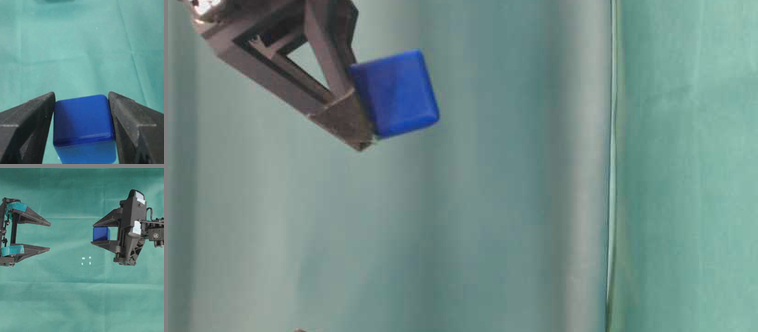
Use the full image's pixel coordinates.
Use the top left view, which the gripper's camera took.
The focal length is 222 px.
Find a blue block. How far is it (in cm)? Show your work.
Pixel: (84, 124)
Endpoints: (53, 135), (113, 128)
Apparent span = sqrt((113 - 53)**2 + (135 - 128)**2) = 60 px
Real span ~ 3.4 cm
Depth = focal length * real span / apparent span = 222 * 3.4 / 60 = 12.6 cm
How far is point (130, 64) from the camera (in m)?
0.449
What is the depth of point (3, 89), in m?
0.421
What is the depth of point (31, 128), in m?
0.100
